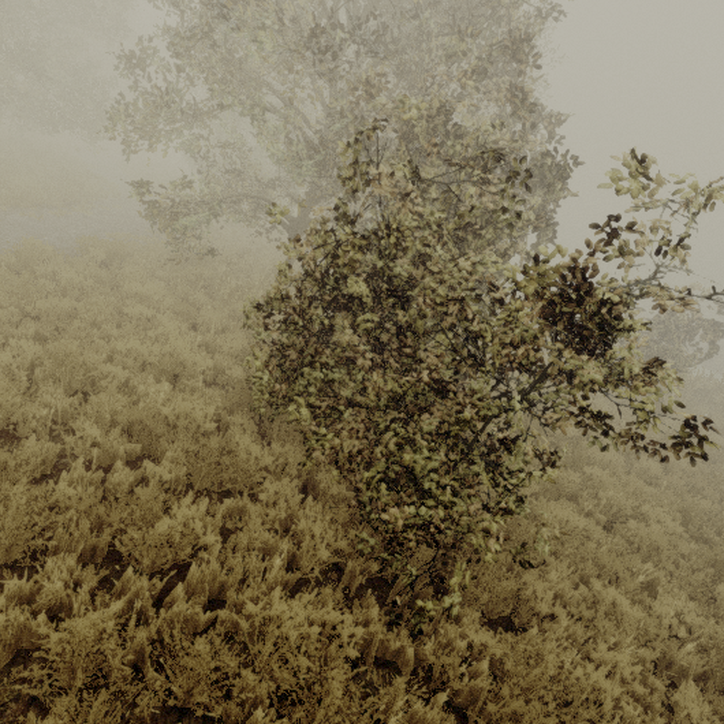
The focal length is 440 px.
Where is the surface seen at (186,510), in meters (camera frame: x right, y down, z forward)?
(-1.64, 1.37, 4.11)

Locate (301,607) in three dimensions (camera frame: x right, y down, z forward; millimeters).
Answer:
(-517, 2041, 3776)

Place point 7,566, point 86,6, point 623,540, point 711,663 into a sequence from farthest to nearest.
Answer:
1. point 86,6
2. point 623,540
3. point 711,663
4. point 7,566

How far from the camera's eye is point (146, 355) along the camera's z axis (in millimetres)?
6569

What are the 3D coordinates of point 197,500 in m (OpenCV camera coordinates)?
(-1.86, 1.55, 4.97)

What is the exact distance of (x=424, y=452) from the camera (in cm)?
386

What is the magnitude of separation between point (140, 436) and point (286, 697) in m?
3.21

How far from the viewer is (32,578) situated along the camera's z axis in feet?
11.1

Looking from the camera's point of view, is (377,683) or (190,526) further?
(190,526)

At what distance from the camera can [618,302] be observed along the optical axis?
2.92 meters

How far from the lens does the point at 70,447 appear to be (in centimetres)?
503

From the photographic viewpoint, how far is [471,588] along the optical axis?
4931 millimetres

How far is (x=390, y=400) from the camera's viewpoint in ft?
14.2

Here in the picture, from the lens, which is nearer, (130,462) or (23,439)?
(23,439)

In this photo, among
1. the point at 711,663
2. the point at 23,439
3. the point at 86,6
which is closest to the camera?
the point at 23,439

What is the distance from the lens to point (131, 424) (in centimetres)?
558

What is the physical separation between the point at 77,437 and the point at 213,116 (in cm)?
1002

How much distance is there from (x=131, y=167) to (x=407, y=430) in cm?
3242

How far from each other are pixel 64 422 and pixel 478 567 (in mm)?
5224

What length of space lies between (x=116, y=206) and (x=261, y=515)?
1700 centimetres

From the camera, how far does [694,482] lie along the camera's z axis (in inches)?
393

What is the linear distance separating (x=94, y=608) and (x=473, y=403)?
11.0ft

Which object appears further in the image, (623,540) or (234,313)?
(234,313)
